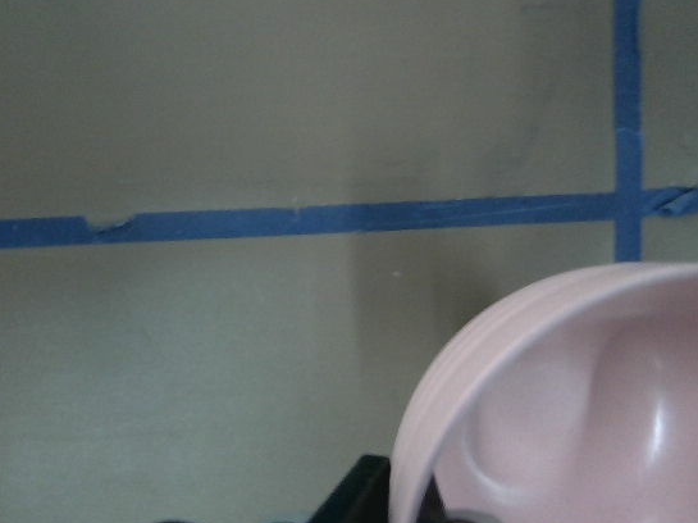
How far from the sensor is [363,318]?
0.21 m

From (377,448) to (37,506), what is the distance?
0.12 m

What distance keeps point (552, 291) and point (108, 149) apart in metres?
0.15

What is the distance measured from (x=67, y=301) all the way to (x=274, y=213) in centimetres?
7.7

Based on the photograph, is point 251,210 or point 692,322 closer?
point 692,322

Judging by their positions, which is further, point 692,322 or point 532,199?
point 532,199

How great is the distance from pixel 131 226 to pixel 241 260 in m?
0.04

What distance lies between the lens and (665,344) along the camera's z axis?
180mm

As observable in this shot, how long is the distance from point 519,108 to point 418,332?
0.277 ft

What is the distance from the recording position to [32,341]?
202 millimetres

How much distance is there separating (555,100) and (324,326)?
0.363ft

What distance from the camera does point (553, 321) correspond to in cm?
17.2

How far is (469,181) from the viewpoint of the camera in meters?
0.21

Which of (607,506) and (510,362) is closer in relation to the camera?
(510,362)

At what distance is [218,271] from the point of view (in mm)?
204

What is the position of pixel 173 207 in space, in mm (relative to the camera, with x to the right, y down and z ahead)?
(-59, -18, 200)

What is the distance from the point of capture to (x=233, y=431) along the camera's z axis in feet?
0.69

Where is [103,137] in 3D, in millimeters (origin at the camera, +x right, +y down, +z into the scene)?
(-81, -41, 195)

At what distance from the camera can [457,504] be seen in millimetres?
140

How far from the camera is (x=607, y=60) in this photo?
0.20m

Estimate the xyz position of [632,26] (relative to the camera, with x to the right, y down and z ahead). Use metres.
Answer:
(0.096, -0.079, 0.203)
